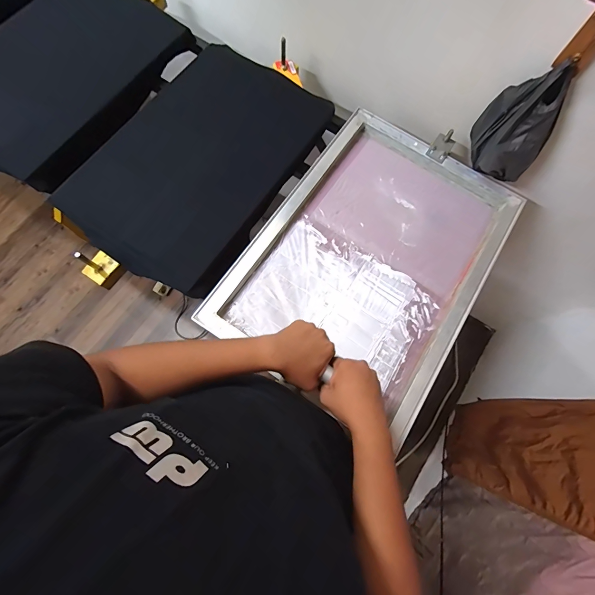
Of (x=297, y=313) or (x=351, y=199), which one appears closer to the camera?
(x=297, y=313)

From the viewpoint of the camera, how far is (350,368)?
0.495m

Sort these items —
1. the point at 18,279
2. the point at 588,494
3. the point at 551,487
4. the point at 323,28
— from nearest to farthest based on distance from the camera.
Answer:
1. the point at 588,494
2. the point at 551,487
3. the point at 323,28
4. the point at 18,279

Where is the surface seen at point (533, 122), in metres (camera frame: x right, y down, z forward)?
(0.478, -0.355, 0.643)

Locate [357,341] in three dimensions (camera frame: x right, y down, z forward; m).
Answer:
(0.122, 0.091, 0.652)

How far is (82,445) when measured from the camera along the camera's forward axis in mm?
221

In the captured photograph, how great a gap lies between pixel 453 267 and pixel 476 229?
113 millimetres

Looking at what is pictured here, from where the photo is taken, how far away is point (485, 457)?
1.010 meters

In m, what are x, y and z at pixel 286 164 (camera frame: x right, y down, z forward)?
(-0.027, -0.325, 0.773)

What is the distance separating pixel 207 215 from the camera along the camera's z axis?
2.387ft

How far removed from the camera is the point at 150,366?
406 millimetres

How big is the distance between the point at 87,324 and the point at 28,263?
17.74 inches

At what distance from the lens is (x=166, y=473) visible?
23.6 centimetres

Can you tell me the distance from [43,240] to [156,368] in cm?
166.2

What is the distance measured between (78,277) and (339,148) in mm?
1445

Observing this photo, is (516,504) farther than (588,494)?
Yes

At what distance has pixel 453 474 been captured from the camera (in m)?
1.103

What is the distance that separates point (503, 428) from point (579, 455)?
0.869 feet

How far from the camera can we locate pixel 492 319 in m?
1.490

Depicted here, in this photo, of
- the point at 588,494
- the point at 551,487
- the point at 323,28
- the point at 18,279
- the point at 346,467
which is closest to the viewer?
the point at 346,467

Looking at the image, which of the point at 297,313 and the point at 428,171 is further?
the point at 428,171

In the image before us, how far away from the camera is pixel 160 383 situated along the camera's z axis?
40.6 centimetres

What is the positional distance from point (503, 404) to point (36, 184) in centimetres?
149.5
